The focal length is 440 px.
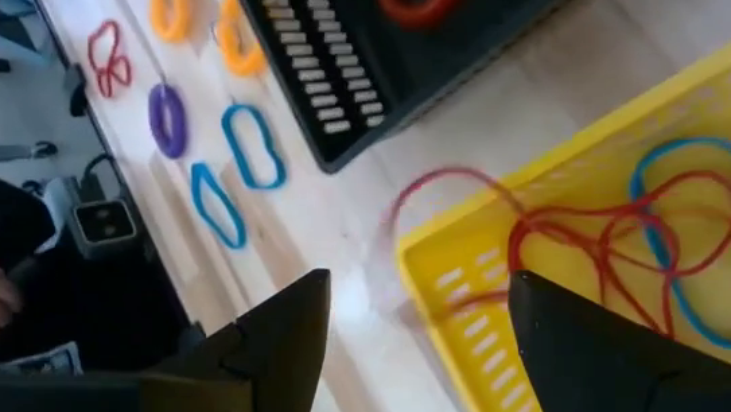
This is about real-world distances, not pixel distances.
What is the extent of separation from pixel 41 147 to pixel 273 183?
3.63 metres

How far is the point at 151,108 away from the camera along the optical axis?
0.37 m

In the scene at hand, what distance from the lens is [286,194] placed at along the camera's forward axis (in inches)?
11.28

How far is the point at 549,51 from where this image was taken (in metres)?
0.17

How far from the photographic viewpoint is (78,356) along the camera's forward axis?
0.44m

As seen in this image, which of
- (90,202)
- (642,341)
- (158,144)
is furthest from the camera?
(90,202)

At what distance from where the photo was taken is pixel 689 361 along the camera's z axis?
0.194 ft

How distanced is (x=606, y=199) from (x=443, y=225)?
6.7cm

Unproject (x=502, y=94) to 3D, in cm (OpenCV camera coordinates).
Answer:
(5.8, -4.7, 18.3)

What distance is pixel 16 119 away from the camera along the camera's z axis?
3.38 metres

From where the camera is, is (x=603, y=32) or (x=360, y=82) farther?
(x=360, y=82)

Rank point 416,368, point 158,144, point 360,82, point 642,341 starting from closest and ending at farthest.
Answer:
1. point 642,341
2. point 360,82
3. point 416,368
4. point 158,144

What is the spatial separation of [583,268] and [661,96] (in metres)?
0.09

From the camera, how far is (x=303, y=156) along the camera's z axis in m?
0.27

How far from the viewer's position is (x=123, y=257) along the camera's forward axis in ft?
1.47

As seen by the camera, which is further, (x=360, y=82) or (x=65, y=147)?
(x=65, y=147)

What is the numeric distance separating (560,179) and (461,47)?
0.08m

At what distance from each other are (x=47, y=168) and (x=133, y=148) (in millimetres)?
3513

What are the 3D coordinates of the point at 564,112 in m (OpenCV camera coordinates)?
(0.078, -0.037, 0.168)

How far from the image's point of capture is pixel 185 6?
317 mm

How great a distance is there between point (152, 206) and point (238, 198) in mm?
142

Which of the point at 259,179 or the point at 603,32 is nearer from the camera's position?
the point at 603,32

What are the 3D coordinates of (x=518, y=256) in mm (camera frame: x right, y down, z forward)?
(66, 22, 184)
